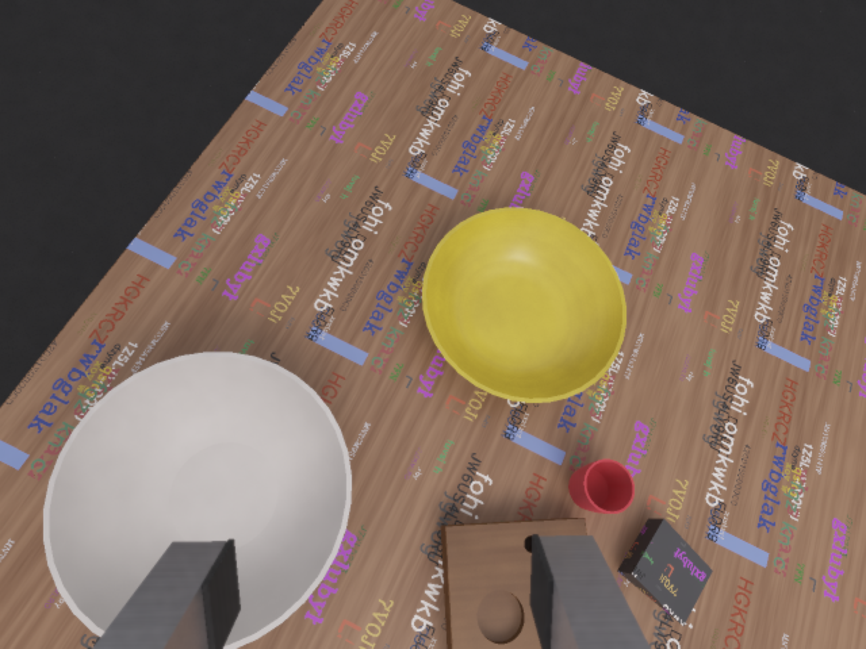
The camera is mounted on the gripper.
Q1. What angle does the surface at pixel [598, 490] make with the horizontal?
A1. 0°

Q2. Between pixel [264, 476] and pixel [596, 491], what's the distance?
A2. 0.230 m

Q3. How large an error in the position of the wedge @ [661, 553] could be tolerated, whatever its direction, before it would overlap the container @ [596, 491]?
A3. 0.029 m

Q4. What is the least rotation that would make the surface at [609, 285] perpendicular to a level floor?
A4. 31°

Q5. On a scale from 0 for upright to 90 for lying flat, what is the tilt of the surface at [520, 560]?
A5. 90°

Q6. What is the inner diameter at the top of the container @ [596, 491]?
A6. 0.032 m

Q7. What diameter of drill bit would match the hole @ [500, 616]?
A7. 0.030 m

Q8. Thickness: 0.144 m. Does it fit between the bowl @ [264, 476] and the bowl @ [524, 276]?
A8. no

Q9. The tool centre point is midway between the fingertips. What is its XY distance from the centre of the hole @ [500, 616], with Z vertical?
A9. 0.094 m

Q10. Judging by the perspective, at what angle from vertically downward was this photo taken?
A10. 21°

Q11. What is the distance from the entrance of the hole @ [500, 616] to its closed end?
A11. 0.007 m

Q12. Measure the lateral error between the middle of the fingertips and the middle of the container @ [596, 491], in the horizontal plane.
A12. 0.158 m

